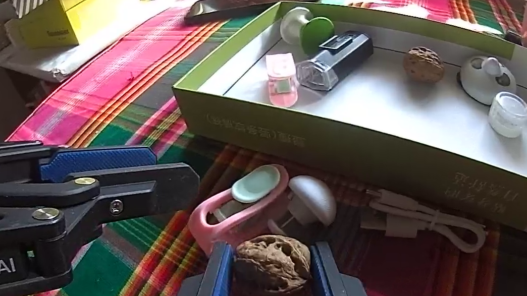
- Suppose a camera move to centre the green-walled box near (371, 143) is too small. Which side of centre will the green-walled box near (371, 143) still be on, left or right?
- right
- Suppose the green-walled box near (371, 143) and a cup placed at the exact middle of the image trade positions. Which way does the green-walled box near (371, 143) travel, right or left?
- left
